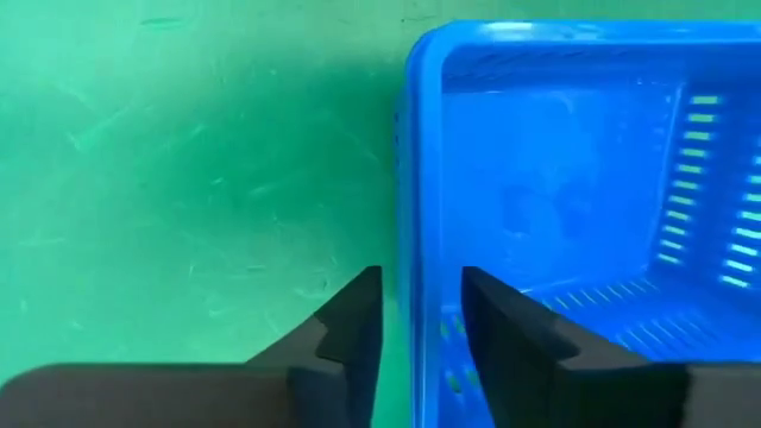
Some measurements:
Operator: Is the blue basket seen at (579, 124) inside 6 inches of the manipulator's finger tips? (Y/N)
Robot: Y
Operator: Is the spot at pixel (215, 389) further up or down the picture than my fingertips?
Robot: down
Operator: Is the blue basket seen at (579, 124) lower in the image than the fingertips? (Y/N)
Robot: N
